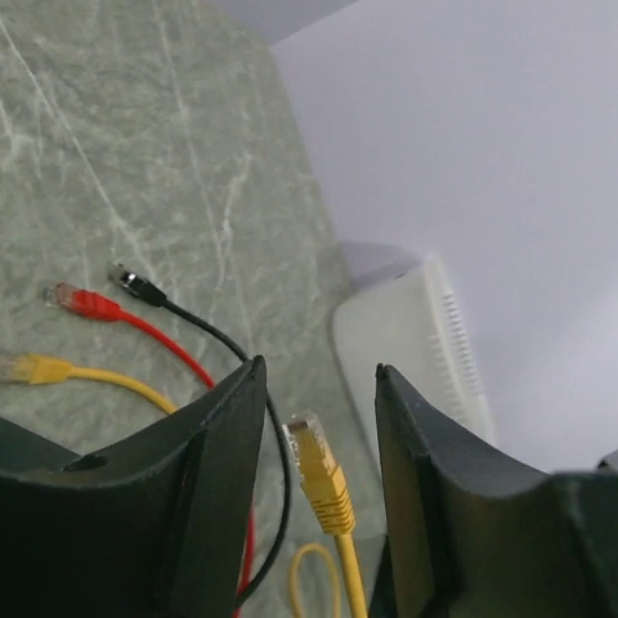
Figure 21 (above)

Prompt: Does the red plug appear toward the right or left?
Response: Left

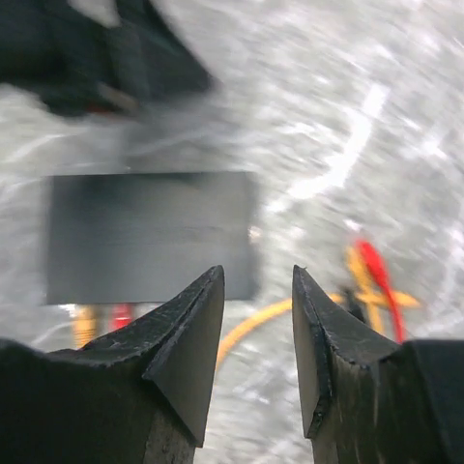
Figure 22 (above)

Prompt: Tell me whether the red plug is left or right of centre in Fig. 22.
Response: Right

